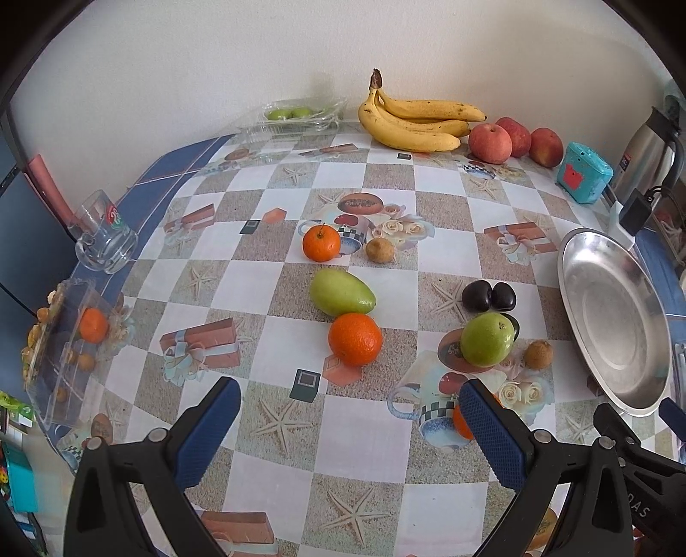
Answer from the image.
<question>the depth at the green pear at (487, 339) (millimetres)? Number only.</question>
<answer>159</answer>
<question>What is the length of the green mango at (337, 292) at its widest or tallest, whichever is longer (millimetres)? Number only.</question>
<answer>51</answer>
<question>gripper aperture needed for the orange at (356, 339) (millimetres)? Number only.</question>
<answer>38</answer>
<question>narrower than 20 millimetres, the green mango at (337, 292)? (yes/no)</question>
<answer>No.</answer>
